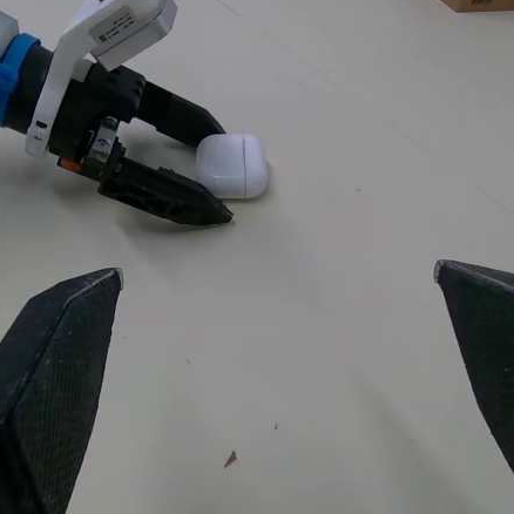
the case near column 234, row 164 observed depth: 11 inches
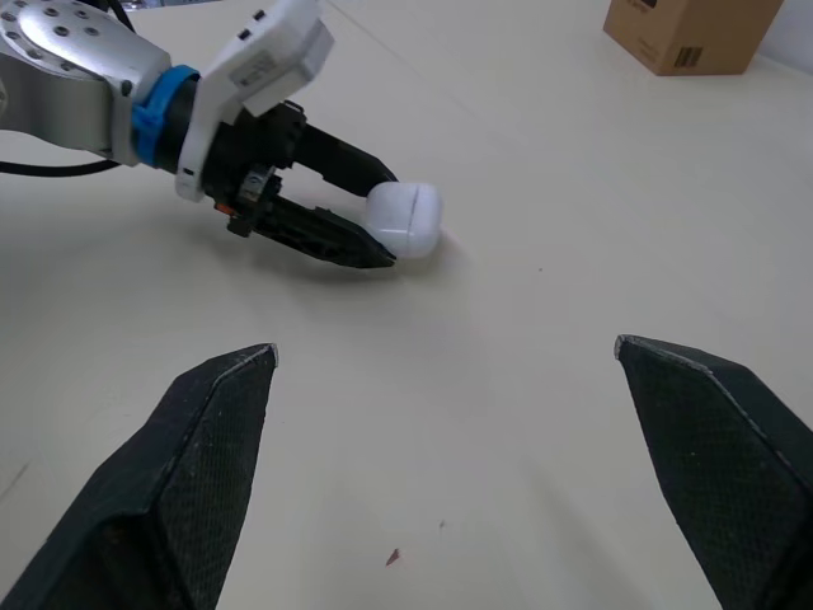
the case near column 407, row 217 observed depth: 11 inches
